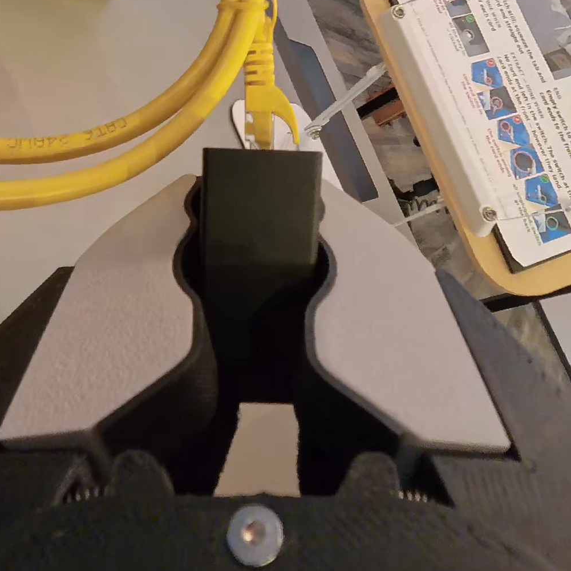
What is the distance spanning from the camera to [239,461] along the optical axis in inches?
13.29

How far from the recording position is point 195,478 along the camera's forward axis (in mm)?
120

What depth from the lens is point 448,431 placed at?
0.227 feet

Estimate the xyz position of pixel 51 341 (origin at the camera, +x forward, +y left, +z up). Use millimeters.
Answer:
(75, 39, -8)

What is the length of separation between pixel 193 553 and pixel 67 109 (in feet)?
1.060

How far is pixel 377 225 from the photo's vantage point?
0.347 feet

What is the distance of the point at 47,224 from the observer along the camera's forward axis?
0.267 m

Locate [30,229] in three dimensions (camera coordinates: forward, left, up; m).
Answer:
(0.258, 0.151, 0.035)

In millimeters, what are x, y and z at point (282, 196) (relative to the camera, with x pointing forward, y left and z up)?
(90, 1, 19)

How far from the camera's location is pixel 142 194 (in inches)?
12.98

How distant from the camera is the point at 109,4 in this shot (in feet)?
1.172

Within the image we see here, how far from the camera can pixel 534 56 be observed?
1.349 feet

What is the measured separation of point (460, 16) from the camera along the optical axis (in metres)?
0.402
